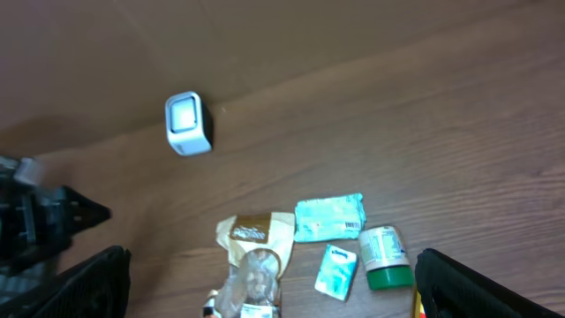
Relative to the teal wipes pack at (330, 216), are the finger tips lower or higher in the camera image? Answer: lower
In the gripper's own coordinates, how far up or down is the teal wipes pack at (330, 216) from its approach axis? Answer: down 23.2 centimetres
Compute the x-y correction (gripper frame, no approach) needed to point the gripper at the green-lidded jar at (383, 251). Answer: right 14.8 centimetres / down 22.3 centimetres
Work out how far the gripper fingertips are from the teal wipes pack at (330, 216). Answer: approximately 42.3 centimetres
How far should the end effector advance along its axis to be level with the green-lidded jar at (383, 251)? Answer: approximately 24.8 centimetres
